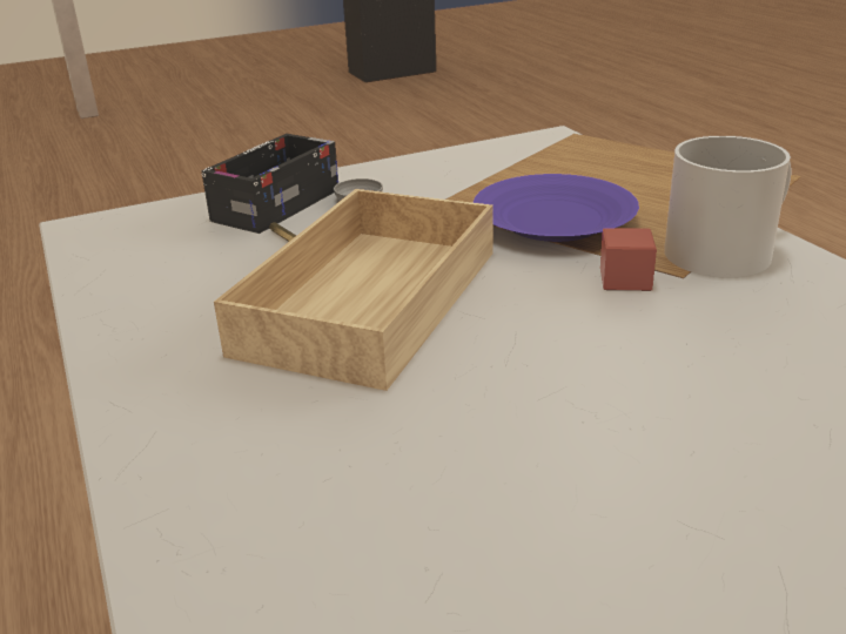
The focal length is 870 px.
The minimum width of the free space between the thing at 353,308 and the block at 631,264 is 0.099 m.
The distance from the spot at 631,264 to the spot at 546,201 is 0.196 m.
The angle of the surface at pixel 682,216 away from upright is 0°.
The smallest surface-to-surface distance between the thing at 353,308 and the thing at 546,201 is 0.013 m.
